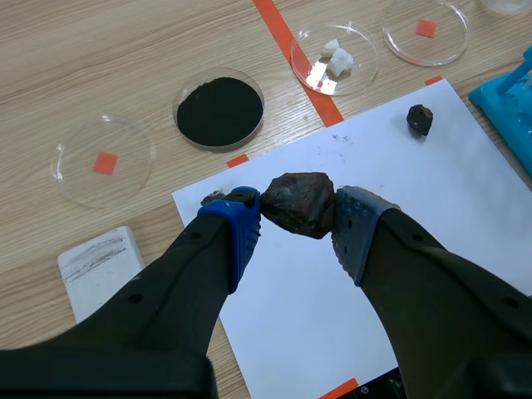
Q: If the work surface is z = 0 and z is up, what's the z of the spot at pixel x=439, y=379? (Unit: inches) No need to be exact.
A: 7in
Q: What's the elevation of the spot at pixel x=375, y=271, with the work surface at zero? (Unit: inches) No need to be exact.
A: 6in
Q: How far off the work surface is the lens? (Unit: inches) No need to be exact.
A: 11in
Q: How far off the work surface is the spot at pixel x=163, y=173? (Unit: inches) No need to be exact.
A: 0in
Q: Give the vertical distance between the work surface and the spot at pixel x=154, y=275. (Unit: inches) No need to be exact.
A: 8in
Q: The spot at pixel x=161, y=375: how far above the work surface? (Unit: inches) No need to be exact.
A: 9in
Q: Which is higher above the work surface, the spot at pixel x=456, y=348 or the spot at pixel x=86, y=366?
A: the spot at pixel x=86, y=366
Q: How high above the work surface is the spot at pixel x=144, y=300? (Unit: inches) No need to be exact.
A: 8in
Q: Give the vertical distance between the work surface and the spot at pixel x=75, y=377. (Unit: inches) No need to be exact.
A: 9in
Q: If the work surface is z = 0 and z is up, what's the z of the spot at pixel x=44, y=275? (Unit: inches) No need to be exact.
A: 0in
